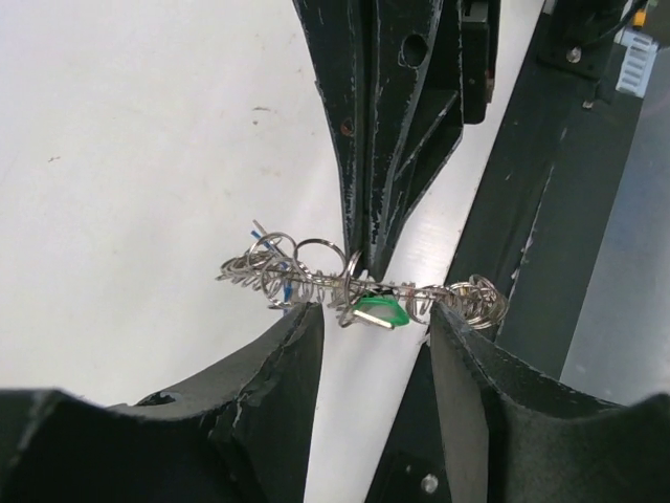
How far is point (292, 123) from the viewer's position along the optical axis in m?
0.465

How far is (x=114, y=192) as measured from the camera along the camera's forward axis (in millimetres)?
467

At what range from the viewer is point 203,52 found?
491 millimetres

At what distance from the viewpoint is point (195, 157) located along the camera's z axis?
0.467 m

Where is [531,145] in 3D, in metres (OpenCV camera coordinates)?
(0.197, -0.107, 0.440)

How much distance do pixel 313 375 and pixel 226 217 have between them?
33.8 cm

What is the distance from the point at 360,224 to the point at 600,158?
1.259 ft

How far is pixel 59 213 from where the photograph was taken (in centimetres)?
46.8

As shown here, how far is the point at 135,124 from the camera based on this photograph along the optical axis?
0.481 metres

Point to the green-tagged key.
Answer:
(382, 311)

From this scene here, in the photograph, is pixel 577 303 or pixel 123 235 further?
pixel 123 235

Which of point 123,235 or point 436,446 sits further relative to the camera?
point 123,235

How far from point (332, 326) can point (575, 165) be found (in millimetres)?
287

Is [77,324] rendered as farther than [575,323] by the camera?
Yes

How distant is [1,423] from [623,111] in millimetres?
538

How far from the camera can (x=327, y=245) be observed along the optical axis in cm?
43.1

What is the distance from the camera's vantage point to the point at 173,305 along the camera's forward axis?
1.439 ft

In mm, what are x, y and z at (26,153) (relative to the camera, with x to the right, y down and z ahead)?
(-308, -98, 485)

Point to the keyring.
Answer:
(453,293)
